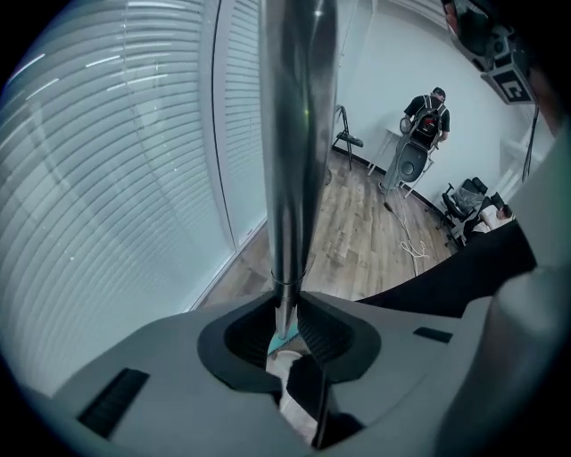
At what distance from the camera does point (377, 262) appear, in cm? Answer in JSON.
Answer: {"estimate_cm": 80.4}
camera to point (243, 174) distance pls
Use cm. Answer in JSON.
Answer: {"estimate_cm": 46.9}
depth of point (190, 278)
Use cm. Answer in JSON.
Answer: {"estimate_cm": 42.8}
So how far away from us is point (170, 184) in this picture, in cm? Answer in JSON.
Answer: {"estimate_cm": 24.1}
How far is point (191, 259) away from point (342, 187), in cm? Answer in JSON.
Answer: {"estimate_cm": 135.7}
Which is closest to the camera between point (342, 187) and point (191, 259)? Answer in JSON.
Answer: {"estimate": "point (191, 259)"}
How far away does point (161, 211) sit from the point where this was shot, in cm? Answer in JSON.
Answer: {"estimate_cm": 24.6}
